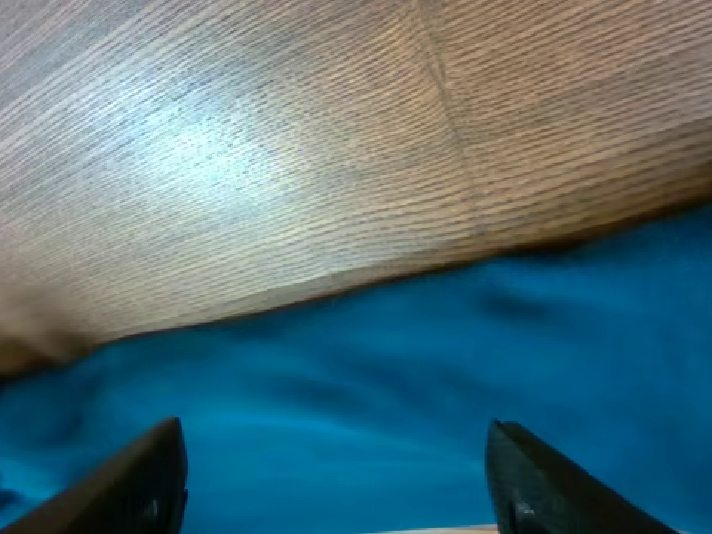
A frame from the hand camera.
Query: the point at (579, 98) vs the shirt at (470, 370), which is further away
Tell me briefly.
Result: It would be the shirt at (470, 370).
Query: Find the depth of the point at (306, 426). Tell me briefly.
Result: Roughly 24.3 cm from the viewpoint.
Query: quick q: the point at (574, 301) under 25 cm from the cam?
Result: Yep.
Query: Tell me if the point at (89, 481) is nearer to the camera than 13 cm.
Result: Yep.
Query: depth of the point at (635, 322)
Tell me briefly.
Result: 16.5 cm or so.
